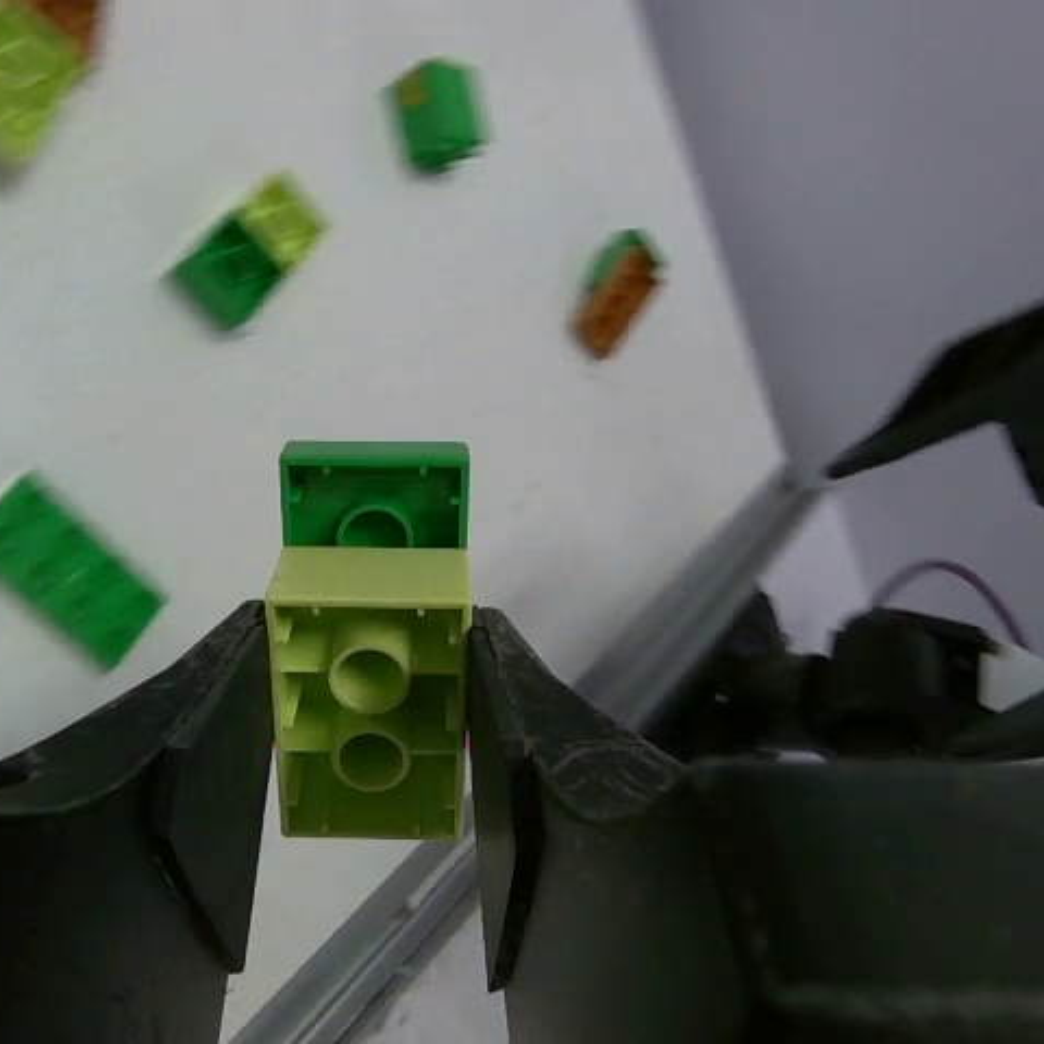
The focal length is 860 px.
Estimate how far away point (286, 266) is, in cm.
33.9
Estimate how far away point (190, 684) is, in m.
0.104
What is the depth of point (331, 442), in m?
0.150
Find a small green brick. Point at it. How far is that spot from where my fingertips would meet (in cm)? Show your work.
Where the fingertips would meet: at (372, 626), depth ≈ 14.9 cm
Small green brick: at (31, 542), depth ≈ 27.0 cm
Ahead = object depth − fingertip depth = 27.0 − 14.9 = 12.1 cm
Right of the fingertips ≈ -11.3 cm
Down from the fingertips ≈ -1.3 cm
Straight-line distance = √(ahead² + right² + down²) = √(12.1² + (-11.3)² + (-1.3)²) = 16.6 cm
